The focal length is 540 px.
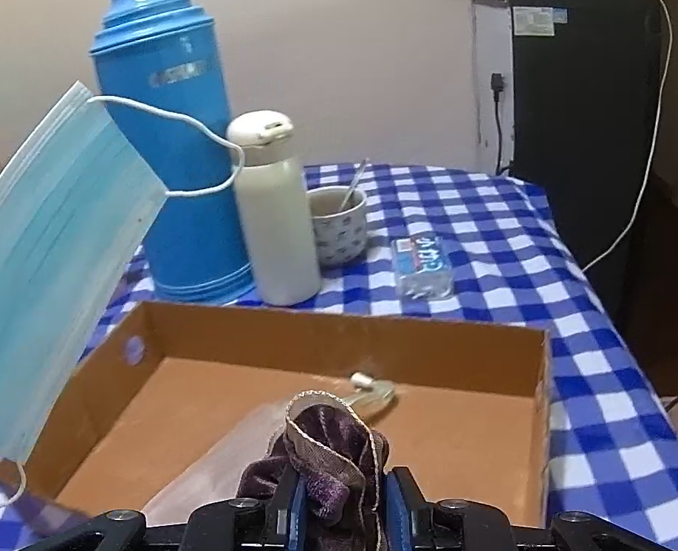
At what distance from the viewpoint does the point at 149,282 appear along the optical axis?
0.633 meters

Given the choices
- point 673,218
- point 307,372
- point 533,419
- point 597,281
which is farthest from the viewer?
point 673,218

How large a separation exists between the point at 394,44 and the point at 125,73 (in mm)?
820

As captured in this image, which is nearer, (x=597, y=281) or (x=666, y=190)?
(x=597, y=281)

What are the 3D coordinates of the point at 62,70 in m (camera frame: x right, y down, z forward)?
(-0.666, -0.518, 1.163)

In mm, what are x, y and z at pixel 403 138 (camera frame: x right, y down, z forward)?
(147, -319, 1248)

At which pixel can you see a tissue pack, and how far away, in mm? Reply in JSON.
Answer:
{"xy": [423, 264], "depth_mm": 534}

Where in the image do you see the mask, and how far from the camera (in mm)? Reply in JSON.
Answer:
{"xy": [36, 286], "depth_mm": 246}

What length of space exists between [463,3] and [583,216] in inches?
21.04

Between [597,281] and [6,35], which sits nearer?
[597,281]

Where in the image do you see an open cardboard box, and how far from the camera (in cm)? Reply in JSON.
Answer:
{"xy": [542, 399], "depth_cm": 32.5}

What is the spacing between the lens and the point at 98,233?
0.888 ft

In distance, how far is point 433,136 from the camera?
4.072 feet

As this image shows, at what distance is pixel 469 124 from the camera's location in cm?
122.4

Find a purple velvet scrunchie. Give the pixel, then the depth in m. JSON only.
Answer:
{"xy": [329, 464], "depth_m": 0.124}

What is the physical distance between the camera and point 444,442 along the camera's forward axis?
370mm

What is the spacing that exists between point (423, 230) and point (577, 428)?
0.345m

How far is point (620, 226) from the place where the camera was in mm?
958

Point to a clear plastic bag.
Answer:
(229, 464)

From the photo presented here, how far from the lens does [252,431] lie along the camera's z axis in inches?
14.16

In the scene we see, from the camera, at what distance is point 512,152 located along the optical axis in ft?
3.079

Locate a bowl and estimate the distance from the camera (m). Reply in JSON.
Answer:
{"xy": [339, 222], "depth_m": 0.576}

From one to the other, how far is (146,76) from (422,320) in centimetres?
32.6
